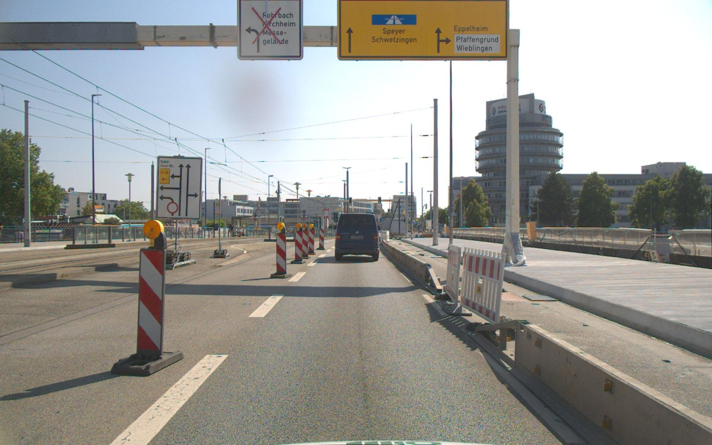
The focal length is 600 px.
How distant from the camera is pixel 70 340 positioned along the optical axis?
7580 mm

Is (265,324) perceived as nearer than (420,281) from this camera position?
Yes

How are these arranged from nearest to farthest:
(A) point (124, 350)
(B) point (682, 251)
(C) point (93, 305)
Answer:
(A) point (124, 350)
(C) point (93, 305)
(B) point (682, 251)

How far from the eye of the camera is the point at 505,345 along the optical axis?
23.0 ft

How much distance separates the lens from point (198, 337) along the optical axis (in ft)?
25.8

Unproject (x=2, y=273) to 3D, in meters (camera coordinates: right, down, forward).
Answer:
(-8.84, 1.29, 14.74)

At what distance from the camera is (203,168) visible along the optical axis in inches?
793

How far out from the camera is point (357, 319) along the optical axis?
9.42 metres

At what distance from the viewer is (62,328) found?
834 cm

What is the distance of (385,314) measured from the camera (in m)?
10.1

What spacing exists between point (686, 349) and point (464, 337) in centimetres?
292

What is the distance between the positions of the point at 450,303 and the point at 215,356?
16.6ft

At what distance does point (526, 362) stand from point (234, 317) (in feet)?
16.9

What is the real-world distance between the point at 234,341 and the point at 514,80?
15883mm

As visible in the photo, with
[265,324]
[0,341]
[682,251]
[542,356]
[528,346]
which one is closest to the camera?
[542,356]

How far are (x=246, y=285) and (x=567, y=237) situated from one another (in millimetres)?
21086

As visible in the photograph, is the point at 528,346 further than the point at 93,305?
No

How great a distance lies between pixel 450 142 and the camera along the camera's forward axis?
34706 millimetres

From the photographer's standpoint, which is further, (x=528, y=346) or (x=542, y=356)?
(x=528, y=346)

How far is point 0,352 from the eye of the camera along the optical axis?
22.6 feet

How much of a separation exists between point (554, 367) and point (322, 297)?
7.33m

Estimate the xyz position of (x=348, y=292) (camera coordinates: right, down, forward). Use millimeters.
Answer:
(-301, 1536, 13179)

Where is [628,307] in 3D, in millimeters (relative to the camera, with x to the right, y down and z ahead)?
(4523, 1425, 10144)
